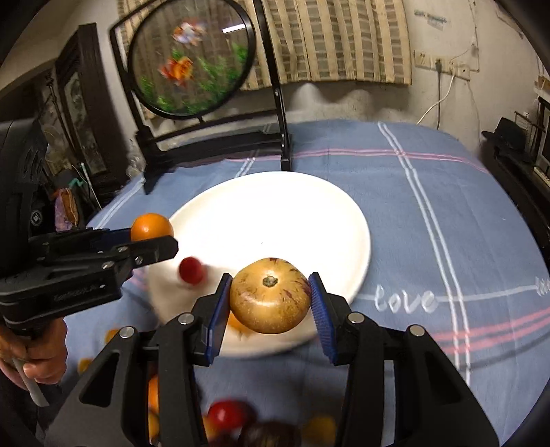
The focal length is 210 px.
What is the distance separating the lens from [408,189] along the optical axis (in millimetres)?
260

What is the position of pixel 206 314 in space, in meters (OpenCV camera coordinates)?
(-0.027, 0.037, 0.078)

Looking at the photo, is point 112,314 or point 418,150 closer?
point 112,314

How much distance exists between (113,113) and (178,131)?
51.28 inches

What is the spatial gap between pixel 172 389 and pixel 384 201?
11.51 inches

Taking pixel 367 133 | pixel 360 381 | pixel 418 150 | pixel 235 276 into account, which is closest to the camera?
pixel 360 381

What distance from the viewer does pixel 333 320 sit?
0.07 m

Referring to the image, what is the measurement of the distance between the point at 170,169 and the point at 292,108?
70.7 centimetres

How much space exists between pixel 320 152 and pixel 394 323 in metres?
0.33

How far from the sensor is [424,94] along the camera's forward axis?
65.8cm

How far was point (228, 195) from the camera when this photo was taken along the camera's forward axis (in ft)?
1.02

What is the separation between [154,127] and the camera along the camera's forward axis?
3.757ft

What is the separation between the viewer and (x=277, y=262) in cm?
11.7

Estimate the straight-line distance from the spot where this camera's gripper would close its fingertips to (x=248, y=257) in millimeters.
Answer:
114

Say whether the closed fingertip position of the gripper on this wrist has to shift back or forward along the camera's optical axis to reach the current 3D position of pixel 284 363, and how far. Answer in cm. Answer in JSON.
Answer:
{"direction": "forward", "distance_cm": 1.9}

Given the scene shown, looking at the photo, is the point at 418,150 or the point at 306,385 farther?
the point at 418,150

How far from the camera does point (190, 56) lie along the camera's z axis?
0.956 ft

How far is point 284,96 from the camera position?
2.938 ft

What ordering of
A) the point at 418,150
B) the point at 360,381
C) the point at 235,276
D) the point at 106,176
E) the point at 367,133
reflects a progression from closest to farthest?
1. the point at 360,381
2. the point at 235,276
3. the point at 418,150
4. the point at 367,133
5. the point at 106,176

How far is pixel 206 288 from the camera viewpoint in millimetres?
215

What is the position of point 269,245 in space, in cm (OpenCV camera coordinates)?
(-0.4, 2.4, 24.7)

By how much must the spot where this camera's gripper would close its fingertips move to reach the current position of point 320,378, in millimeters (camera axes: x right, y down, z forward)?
(37, 85, 3)

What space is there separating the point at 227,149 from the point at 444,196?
418 millimetres

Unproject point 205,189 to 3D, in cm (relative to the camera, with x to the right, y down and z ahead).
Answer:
(-12.3, -6.5, 37.3)

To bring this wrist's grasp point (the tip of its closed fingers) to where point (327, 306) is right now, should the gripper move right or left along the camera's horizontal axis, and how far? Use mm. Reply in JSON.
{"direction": "right", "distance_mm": 22}

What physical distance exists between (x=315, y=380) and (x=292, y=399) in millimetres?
24

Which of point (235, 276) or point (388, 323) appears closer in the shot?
point (235, 276)
